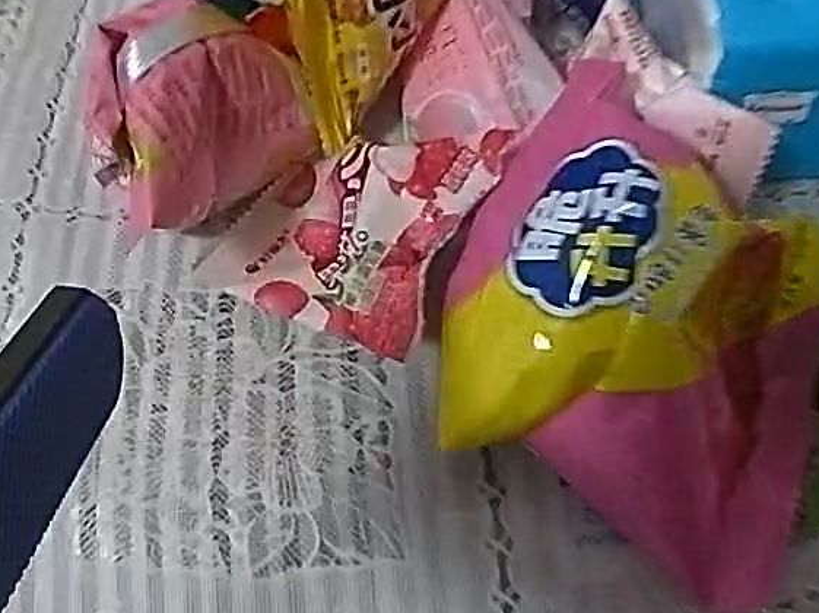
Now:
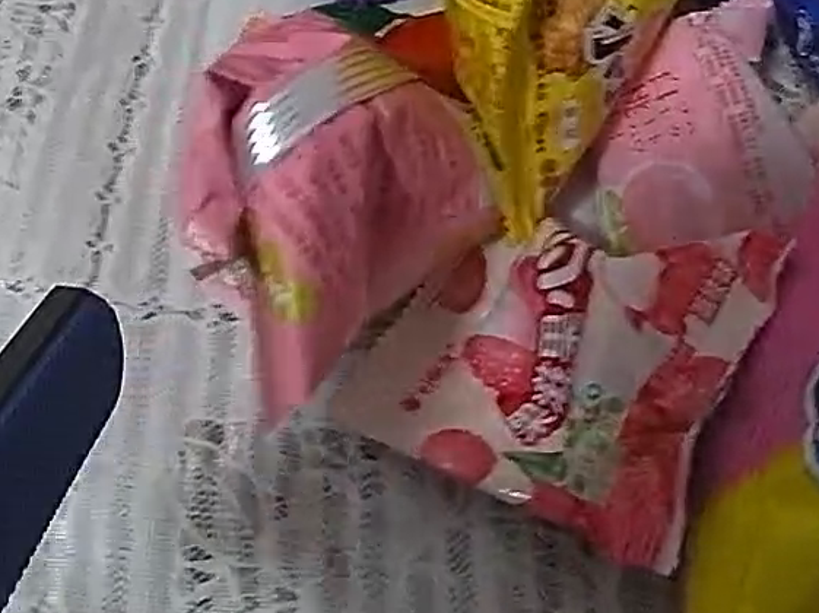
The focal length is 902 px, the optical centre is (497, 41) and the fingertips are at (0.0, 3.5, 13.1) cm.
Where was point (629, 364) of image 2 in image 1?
[391, 220]
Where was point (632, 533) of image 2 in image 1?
[388, 336]
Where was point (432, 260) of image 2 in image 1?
[268, 164]
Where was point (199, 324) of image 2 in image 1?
[107, 224]
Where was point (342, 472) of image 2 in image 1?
[204, 321]
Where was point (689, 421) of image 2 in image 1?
[427, 252]
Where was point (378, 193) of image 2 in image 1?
[216, 105]
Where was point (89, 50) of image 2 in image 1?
[33, 40]
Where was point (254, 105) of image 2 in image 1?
[129, 44]
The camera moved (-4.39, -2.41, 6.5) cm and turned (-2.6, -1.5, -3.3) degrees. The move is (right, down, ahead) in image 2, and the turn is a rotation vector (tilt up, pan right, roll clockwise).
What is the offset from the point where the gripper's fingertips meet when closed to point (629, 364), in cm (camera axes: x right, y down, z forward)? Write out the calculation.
Match in image 1: (391, 220)
Lens distortion: large, but it has little effect on this depth
With the camera's turn undone = (391, 220) rotated by (2.6, 1.5, 3.3) degrees = (407, 172)
Parallax in x = 407 - 629 = -222 px
Pixels from centre = 407 - 497 = -90 px
Depth = (focal length * move right - pixels from centre * move ahead) / parallax = (902 * (-4.39) - (-90) * 6.5) / (-222) = (-3959.78 - (-585)) / (-222) = -3374.78 / (-222) = 15.2 cm
Right of the camera ~ 2.3 cm
Down from the camera ~ 5.8 cm
From the fingertips = (right, down, depth) - fingertips = (2.3, 5.8, 15.2) - (0.0, 3.5, 13.1) = (2.3, 2.3, 2.1) cm
Between the fingers? no
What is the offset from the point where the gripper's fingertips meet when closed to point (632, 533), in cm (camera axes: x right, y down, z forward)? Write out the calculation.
Match in image 1: (388, 336)
Lens distortion: too large to triangulate
Estimated depth ~ 12.7 cm
Right of the camera ~ 2.1 cm
Down from the camera ~ 7.8 cm
From the fingertips = (right, down, depth) - fingertips = (2.1, 7.8, 12.7) - (0.0, 3.5, 13.1) = (2.1, 4.3, -0.4) cm
Between the fingers? no
